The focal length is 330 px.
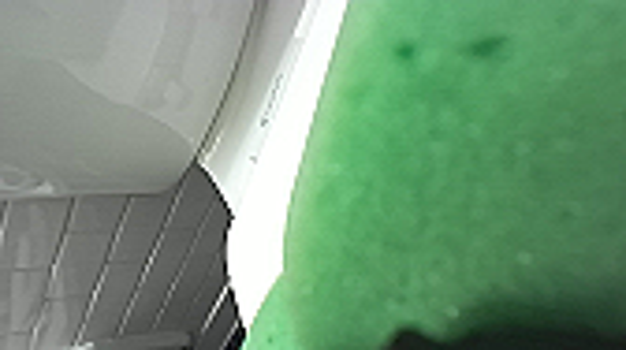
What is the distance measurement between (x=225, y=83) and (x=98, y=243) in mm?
442

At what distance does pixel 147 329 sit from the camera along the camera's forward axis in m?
0.777

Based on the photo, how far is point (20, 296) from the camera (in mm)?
551

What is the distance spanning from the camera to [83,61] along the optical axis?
10.03 inches

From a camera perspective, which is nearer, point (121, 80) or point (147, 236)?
point (121, 80)

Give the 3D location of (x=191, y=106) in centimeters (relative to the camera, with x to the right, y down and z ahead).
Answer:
(-11.0, -7.0, 31.8)

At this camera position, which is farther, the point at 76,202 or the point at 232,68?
the point at 76,202

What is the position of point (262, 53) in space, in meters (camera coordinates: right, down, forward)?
(-0.041, -0.124, 0.324)

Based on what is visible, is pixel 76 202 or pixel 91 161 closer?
pixel 91 161

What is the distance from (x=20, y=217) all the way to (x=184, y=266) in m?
0.324

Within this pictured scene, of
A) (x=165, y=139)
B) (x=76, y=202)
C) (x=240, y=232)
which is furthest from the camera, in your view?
(x=76, y=202)

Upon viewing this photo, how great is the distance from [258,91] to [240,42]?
48mm

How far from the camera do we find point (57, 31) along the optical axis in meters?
0.237

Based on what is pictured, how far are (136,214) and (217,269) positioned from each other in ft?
0.924

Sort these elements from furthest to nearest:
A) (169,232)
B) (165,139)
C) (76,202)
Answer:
(169,232), (76,202), (165,139)

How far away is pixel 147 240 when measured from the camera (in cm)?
63.5

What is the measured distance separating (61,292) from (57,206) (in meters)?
0.196

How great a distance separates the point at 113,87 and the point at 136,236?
41.8 centimetres

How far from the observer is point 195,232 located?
0.694 metres

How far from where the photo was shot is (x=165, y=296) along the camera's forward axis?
74.8 cm

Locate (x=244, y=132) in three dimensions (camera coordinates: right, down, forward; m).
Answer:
(-0.061, -0.047, 0.332)

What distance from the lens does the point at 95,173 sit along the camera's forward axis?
319mm

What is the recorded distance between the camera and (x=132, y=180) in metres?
0.349
